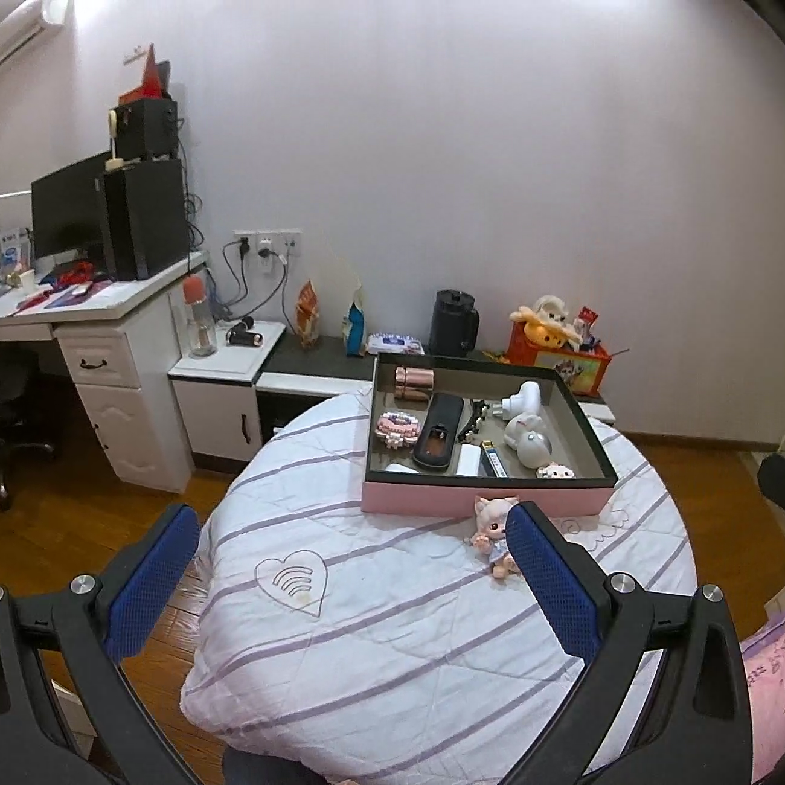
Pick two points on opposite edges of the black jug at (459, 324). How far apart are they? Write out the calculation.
True size ≈ 15.6 cm
Endpoints: (431, 320), (478, 327)
Apparent size = √((478 − 431)² + (327 − 320)²) = 48 px
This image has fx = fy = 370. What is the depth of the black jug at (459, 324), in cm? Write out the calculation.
Depth = focal length × true size / apparent size = 370 × 15.6 / 48 = 120.2 cm
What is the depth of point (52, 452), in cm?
128.9
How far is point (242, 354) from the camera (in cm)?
117.7
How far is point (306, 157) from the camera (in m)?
1.031
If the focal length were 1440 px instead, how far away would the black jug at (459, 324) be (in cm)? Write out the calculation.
Depth = focal length × true size / apparent size = 1440 × 15.6 / 48 = 468.0 cm
